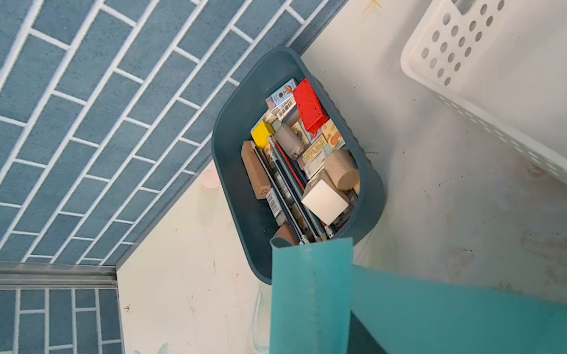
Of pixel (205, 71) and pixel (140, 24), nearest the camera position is pixel (140, 24).
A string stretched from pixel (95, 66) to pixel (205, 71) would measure 121 millimeters.
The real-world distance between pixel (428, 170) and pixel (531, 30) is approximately 147 millimeters.
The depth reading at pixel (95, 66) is 441 millimeters.
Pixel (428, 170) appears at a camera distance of 322 millimeters.
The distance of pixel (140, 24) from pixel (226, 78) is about 124 millimeters.
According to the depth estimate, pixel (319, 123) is 399 millimeters from the camera.
